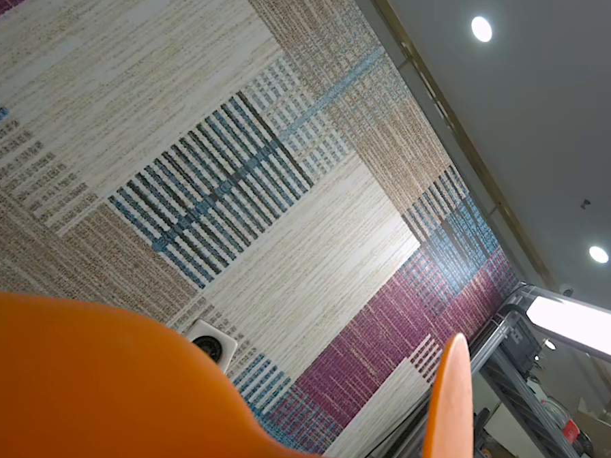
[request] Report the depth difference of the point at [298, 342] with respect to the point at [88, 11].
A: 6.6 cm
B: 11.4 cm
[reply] B: 11.4 cm
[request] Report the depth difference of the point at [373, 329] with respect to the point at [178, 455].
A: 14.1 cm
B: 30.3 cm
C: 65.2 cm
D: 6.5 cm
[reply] C: 65.2 cm
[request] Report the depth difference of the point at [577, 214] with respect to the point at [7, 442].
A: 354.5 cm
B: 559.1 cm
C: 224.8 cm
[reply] C: 224.8 cm
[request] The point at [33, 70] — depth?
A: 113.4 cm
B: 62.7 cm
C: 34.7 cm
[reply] B: 62.7 cm
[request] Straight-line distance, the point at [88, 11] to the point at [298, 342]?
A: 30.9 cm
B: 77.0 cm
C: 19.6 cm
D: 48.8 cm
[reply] D: 48.8 cm
